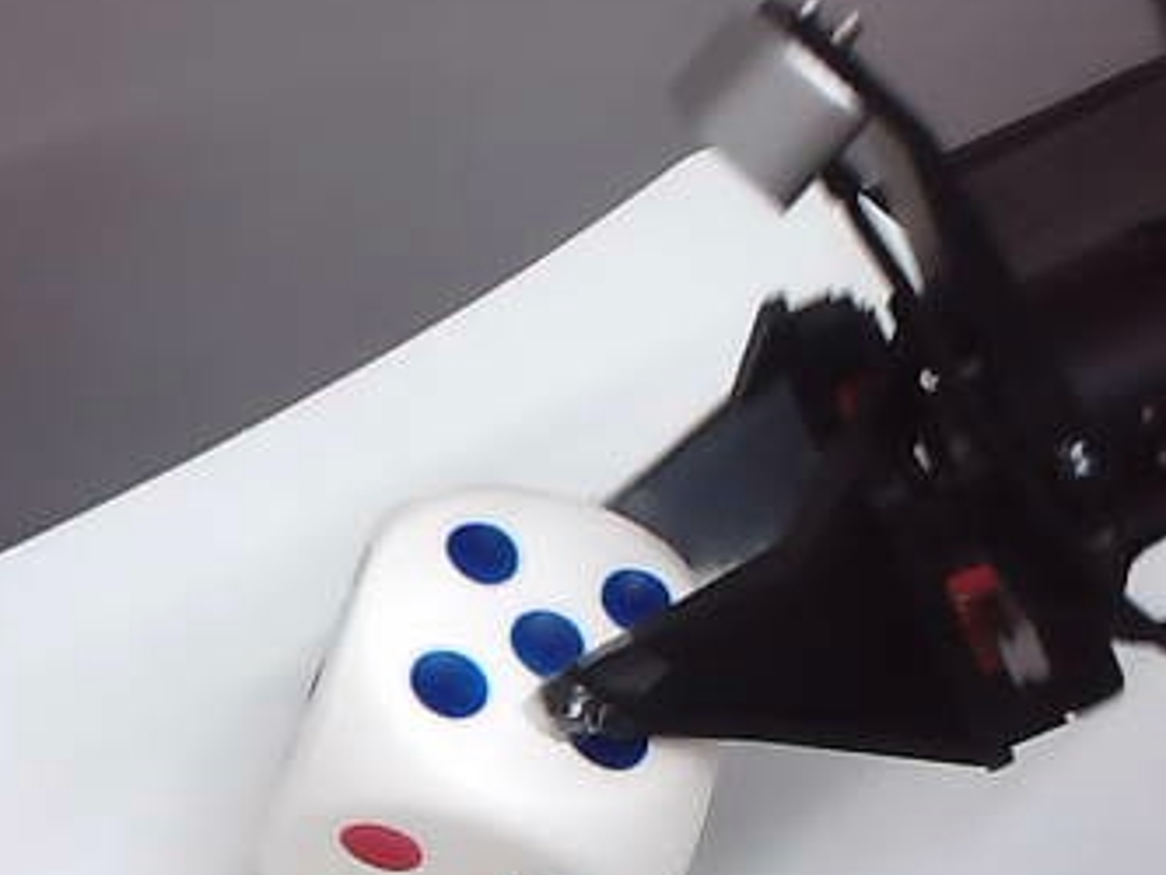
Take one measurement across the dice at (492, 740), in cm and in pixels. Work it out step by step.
True size ≈ 7.8 cm
Endpoints: (321, 677), (702, 818)
Size in pixels = sqrt((702 - 321)^2 + (818 - 677)^2) = 406 px
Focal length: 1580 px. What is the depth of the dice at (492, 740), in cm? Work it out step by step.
Depth = focal length * true size / size in pixels = 1580 * 7.8 / 406 = 30.4 cm
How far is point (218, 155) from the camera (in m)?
0.921
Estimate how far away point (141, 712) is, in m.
0.371
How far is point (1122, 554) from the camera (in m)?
0.269
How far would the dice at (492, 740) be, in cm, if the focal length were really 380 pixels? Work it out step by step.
Depth = focal length * true size / size in pixels = 380 * 7.8 / 406 = 7.3 cm
